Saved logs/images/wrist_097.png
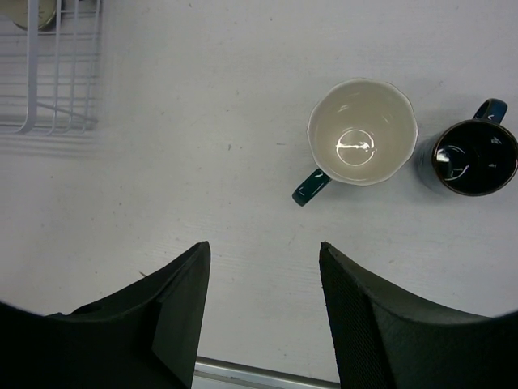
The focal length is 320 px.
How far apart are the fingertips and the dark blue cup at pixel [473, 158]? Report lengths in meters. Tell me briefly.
Estimated at 0.264 meters.

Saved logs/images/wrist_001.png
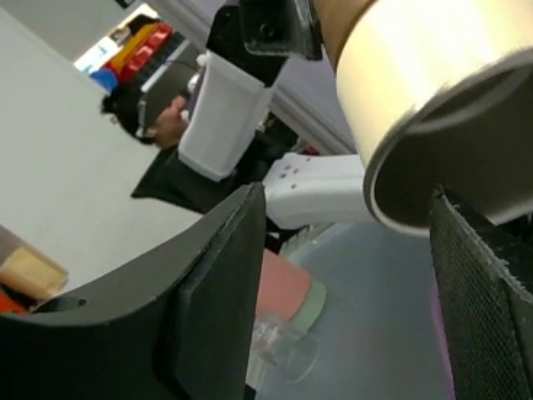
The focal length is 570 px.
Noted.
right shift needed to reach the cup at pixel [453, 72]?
Yes.

